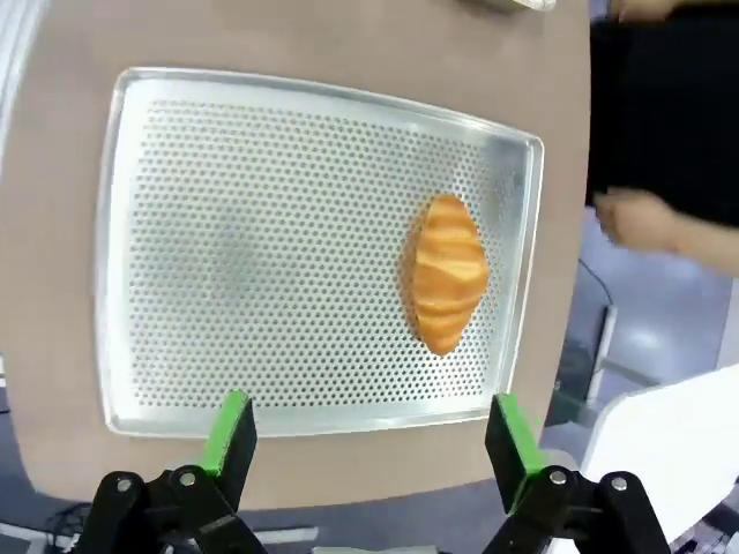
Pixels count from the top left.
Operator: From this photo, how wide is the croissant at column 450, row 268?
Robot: Approximately 2.5 in.
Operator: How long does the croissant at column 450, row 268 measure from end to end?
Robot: Approximately 5.4 in.
